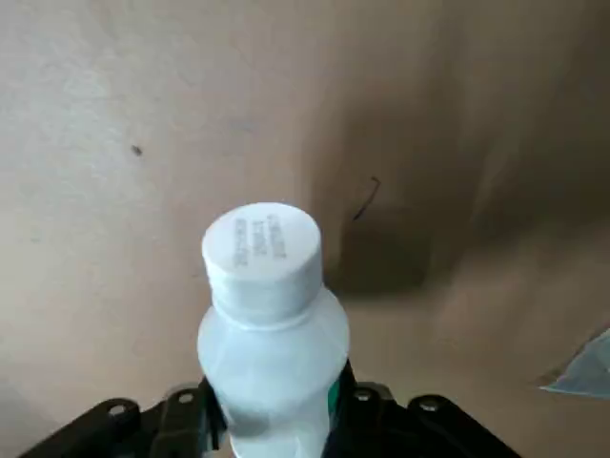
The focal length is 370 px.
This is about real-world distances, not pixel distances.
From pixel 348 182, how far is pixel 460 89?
4.6 centimetres

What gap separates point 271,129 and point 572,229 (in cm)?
11.6

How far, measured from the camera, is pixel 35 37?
0.11 metres

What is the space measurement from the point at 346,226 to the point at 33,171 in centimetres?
12.3

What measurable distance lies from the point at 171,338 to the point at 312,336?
0.14 meters

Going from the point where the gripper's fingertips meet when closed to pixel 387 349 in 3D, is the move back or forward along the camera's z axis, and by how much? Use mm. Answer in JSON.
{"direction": "forward", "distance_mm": 43}

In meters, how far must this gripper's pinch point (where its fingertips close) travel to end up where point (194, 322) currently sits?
0.07

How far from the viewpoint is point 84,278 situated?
0.18m

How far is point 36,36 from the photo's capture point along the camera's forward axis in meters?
0.11

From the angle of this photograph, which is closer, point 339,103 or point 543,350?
point 339,103

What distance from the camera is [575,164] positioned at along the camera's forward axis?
119 millimetres

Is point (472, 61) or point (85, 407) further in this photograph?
point (85, 407)

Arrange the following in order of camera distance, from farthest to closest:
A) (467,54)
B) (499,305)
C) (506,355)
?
(506,355) > (499,305) > (467,54)

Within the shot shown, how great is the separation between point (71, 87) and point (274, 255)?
9.1 centimetres

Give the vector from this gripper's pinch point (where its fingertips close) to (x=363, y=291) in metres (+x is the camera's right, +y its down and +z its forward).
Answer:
(0.035, -0.027, 0.014)

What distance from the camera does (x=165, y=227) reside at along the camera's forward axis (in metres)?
0.15

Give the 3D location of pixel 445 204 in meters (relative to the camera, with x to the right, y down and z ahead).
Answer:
(0.051, -0.009, 0.134)

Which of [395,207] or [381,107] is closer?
[381,107]

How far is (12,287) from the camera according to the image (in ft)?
0.64

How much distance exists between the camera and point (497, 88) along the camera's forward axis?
0.347ft

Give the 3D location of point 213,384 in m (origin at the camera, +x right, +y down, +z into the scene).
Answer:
(-0.025, 0.042, 0.101)

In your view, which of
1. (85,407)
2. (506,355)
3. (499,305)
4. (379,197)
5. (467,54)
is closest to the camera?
(467,54)

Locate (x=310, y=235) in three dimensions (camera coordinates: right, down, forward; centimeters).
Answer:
(0.1, 0.1, 9.1)

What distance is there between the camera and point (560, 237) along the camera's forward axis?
0.453 ft

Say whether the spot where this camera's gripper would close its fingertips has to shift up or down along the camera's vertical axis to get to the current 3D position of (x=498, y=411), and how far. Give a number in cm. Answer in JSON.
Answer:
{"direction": "down", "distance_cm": 6.0}

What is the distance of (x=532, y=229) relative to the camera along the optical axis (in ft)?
0.45

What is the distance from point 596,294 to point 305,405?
0.14m
